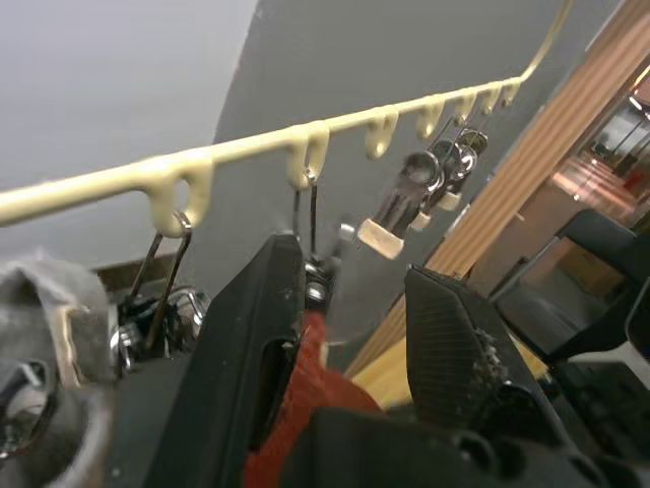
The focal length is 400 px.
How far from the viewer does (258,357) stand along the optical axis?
0.06m

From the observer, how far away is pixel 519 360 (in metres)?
0.07

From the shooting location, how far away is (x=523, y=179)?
0.43 m

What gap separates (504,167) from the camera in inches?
17.14

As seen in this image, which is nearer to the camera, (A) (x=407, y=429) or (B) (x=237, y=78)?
(A) (x=407, y=429)

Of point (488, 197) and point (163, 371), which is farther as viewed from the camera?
point (488, 197)

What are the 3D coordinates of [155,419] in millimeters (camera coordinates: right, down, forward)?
(-24, 25, 55)

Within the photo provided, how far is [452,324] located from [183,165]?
64mm

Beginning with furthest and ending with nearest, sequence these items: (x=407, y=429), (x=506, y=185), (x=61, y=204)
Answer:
(x=506, y=185) > (x=61, y=204) > (x=407, y=429)

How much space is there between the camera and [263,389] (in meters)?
0.07

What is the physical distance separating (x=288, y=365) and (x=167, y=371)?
0.02 meters

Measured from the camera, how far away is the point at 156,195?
8.0 cm

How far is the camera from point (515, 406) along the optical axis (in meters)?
0.06

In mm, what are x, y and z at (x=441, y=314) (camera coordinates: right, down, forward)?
(24, 15, 82)

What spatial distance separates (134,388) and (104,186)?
1.46 inches

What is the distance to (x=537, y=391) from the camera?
64mm
